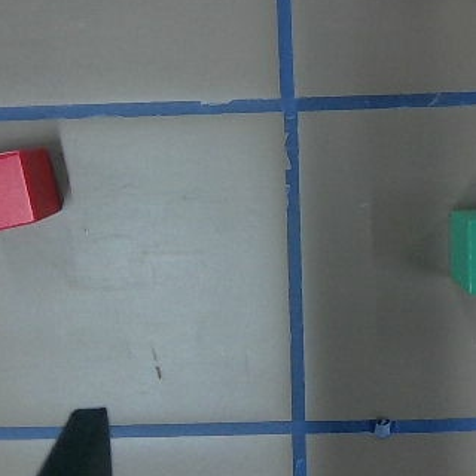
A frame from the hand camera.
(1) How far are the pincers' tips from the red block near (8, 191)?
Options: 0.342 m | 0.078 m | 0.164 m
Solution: 0.342 m
